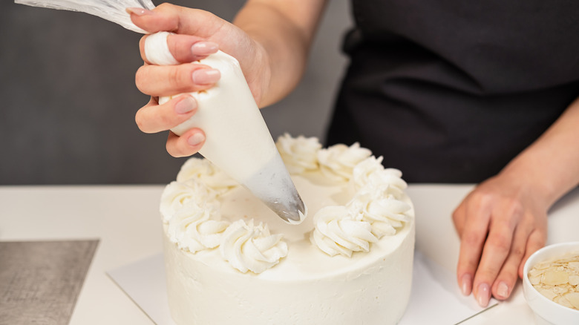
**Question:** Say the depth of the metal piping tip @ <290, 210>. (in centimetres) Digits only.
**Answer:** 56.6

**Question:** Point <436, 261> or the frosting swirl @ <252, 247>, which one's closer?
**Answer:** frosting swirl @ <252, 247>

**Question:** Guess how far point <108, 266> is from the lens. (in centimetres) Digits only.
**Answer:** 65.1

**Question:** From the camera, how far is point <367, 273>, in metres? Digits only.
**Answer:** 0.553

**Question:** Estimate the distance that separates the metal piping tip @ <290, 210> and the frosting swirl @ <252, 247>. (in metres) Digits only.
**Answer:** 0.043

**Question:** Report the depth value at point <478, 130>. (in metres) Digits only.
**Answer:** 0.777

